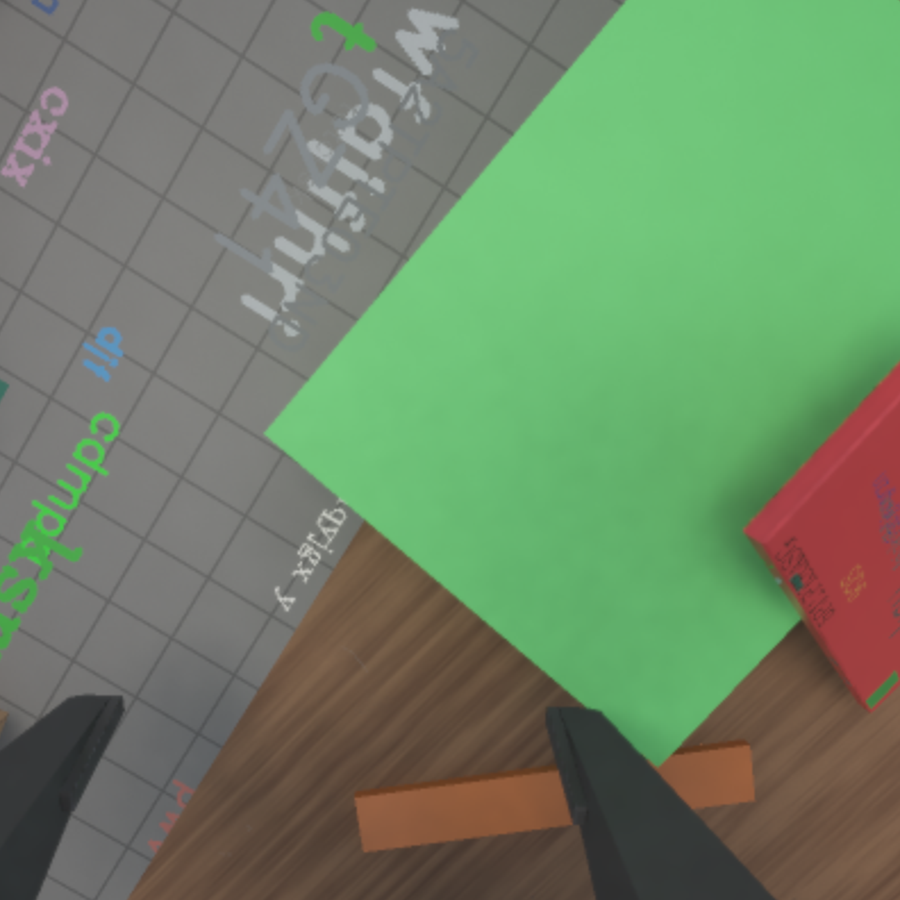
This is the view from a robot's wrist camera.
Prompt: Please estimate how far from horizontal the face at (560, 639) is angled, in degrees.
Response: 0

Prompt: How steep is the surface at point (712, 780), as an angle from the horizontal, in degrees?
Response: 0

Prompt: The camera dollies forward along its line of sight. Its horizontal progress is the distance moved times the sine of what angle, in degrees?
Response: 6

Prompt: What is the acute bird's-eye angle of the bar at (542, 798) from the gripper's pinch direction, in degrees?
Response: 9

